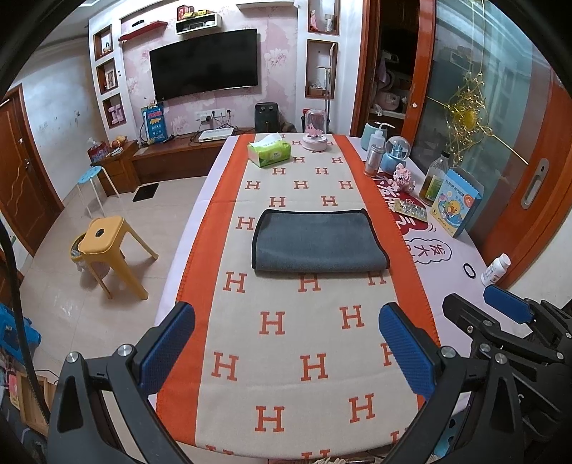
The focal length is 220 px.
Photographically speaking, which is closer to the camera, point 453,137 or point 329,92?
point 453,137

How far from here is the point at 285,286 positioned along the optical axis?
0.43 m

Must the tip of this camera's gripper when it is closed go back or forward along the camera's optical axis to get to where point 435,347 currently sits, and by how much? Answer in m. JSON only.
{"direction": "back", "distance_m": 0.063}

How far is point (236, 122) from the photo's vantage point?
203.4cm

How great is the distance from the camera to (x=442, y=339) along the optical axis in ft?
1.10

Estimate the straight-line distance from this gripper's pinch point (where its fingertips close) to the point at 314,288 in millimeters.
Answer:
310

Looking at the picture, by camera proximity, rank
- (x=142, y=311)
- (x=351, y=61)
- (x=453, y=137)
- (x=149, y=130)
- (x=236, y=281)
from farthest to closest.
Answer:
(x=149, y=130) → (x=351, y=61) → (x=142, y=311) → (x=453, y=137) → (x=236, y=281)

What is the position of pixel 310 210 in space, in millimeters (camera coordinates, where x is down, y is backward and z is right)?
(-85, -590, 70)

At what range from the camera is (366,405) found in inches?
10.63

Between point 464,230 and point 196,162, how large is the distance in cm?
216.6

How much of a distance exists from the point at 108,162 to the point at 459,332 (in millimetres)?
2803

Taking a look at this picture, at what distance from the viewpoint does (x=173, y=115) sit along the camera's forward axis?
6.193ft

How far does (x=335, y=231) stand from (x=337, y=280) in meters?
0.13

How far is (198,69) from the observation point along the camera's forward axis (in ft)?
4.90

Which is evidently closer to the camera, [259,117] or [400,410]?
[400,410]

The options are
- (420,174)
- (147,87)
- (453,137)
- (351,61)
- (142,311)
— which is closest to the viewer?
(453,137)

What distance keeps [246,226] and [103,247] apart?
3.051 feet

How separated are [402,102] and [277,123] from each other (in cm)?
119.1

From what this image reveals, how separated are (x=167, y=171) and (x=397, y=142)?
2145mm

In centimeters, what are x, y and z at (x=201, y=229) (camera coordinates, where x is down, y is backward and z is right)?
(-3.1, -53.7, -21.2)

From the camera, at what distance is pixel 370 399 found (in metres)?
0.28

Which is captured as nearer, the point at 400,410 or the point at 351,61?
the point at 400,410

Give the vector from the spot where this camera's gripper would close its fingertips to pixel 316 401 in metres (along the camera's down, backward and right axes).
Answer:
(0.222, -0.152, 0.051)

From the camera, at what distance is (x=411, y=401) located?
0.860ft

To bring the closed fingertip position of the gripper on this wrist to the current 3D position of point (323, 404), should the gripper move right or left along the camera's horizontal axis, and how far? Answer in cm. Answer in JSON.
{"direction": "right", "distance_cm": 6.3}

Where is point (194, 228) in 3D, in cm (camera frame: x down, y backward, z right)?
(-3.6, -54.1, -23.6)

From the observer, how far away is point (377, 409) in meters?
0.26
